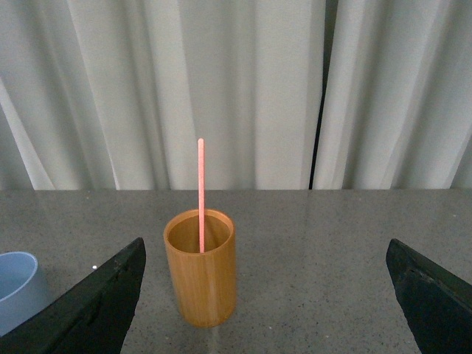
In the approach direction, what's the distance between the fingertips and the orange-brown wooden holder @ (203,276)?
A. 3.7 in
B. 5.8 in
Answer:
B
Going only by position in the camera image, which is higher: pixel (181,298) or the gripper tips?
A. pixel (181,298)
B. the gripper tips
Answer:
B
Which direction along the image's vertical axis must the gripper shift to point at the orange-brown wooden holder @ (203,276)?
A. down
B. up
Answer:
A
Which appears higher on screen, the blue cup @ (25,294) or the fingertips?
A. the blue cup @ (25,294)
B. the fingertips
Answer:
B
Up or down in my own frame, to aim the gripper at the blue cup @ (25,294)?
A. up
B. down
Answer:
B
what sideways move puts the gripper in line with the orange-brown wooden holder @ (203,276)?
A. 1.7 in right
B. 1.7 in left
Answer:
B
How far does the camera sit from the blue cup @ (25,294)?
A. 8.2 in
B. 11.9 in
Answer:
B
